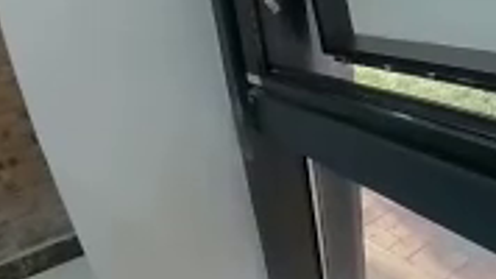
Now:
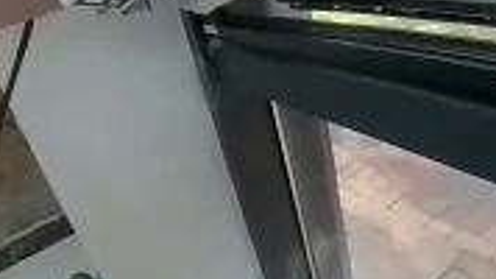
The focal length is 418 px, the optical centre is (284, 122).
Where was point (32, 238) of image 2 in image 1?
[42, 255]
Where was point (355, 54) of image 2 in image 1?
[405, 127]
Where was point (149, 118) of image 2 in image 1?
[179, 161]
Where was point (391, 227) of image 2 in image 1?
out of view
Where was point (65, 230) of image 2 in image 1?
[75, 251]
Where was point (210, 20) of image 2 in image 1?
[253, 69]
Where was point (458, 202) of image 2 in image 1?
[479, 258]
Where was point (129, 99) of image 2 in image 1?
[161, 140]
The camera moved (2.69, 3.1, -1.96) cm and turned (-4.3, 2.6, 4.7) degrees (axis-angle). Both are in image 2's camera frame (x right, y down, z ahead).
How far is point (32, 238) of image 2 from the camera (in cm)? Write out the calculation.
Match in image 1: (42, 255)
Lens distortion: too large to triangulate
Depth by eye ≈ 160.9 cm
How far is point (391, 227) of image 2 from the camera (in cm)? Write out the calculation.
Match in image 1: out of view, so can't triangulate
Depth by eye ≈ 148.1 cm
